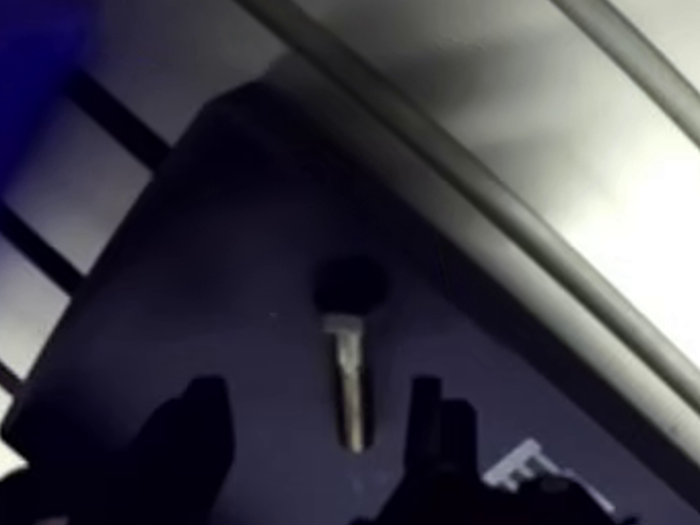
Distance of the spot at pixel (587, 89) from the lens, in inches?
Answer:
7.0
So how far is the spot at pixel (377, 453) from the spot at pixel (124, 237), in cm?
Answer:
9.1
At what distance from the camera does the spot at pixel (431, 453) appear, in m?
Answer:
0.140
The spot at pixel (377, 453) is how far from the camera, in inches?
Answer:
8.5
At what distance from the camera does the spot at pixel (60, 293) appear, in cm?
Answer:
22.8
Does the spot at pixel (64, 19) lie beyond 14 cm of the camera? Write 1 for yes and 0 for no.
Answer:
1
